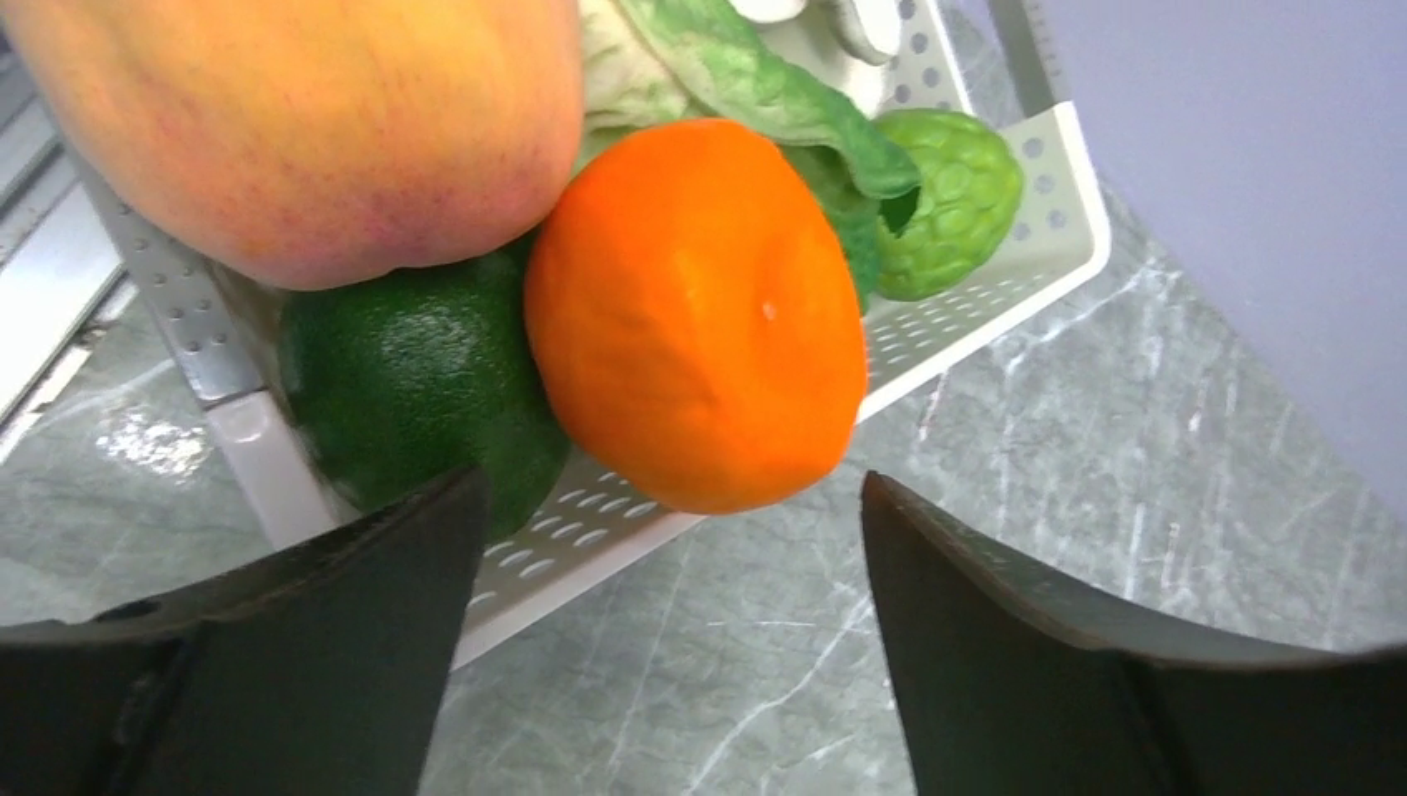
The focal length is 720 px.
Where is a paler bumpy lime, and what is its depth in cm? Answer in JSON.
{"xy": [974, 178], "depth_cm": 25.2}
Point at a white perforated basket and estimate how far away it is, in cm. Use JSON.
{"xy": [598, 526], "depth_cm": 18.0}
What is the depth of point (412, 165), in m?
0.10
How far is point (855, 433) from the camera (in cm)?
31.5
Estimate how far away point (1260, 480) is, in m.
0.51
